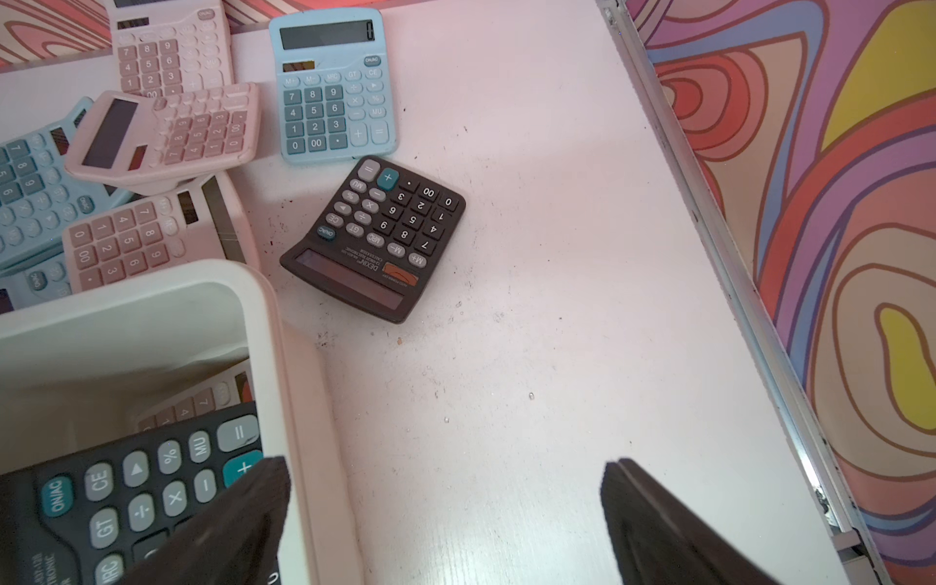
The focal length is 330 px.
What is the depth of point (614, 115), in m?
0.367
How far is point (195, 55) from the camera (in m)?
0.357
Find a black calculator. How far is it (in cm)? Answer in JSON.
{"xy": [99, 504], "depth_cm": 19.8}
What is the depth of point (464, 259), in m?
0.322
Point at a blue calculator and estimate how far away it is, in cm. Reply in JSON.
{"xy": [329, 45], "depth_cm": 35.1}
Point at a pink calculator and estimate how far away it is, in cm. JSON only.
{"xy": [147, 143], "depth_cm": 30.3}
